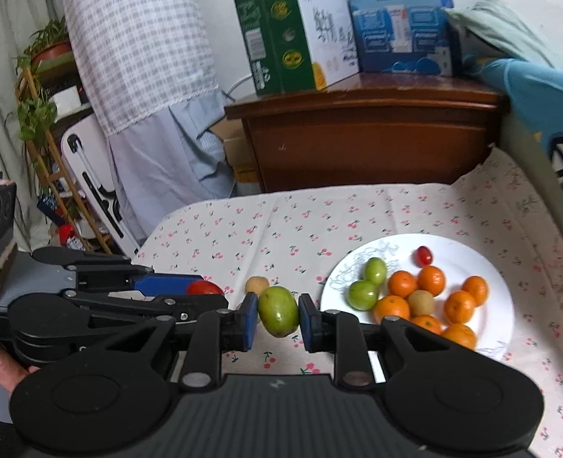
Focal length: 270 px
[request] Point to a plate, then give the depth in centimetres. Answer "not visible" if you can't see it.
[reply] (493, 337), 18 cm
[request] Report the depth value at the green fruit @ (278, 316). Answer "not visible" if you can't see it.
[reply] 13 cm
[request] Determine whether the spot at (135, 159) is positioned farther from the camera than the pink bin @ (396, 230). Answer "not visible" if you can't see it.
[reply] not visible
[request] How far away from the viewer does the brown fruit @ (421, 303) sit? Answer "not visible" if you can't see it.
[reply] 22 cm
[request] How far away does the small red tomato @ (424, 255) sit from the point where this was shot? Answer "not visible" if you can't see it.
[reply] 28 cm
